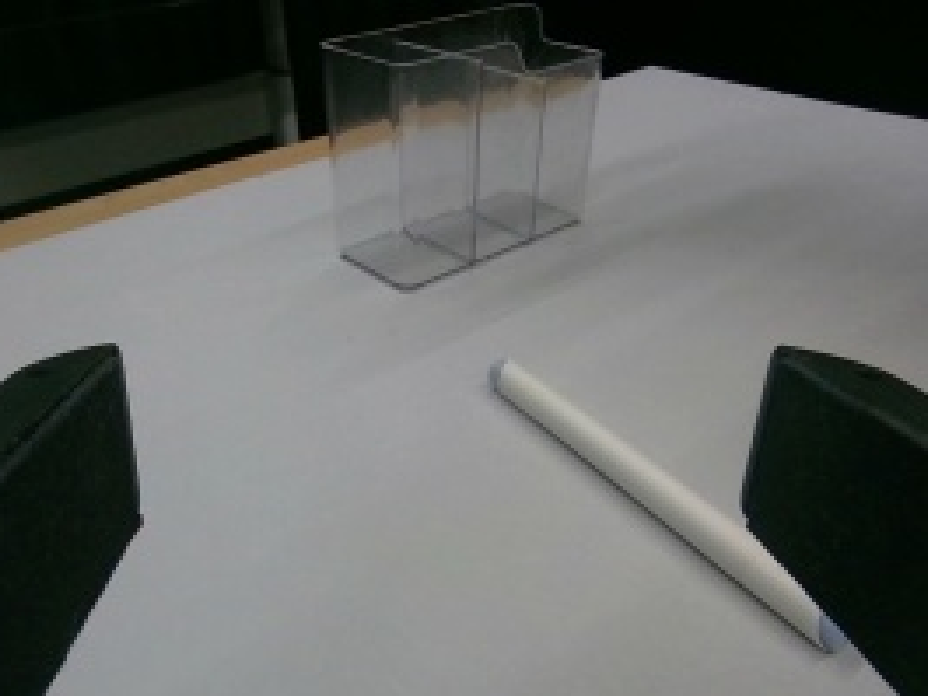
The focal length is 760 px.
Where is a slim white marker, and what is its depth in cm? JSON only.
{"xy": [726, 543], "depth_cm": 21.5}
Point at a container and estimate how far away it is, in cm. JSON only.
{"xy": [464, 96], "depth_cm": 32.7}
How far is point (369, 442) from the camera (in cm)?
27.5
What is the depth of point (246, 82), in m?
1.848
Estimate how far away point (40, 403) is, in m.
0.081
